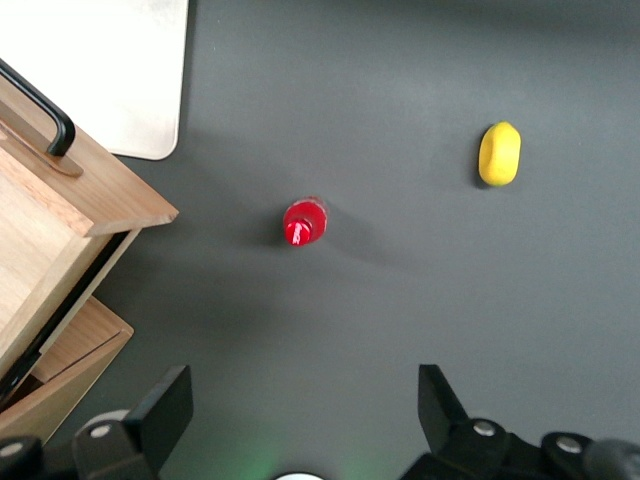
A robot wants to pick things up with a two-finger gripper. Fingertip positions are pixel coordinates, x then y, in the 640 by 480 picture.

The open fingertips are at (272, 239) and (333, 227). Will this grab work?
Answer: Yes

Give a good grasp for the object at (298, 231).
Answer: [[269, 225], [332, 219]]

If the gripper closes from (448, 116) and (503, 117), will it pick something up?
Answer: No

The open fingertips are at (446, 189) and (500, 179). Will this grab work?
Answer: No

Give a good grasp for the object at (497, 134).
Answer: [[468, 161], [524, 144]]

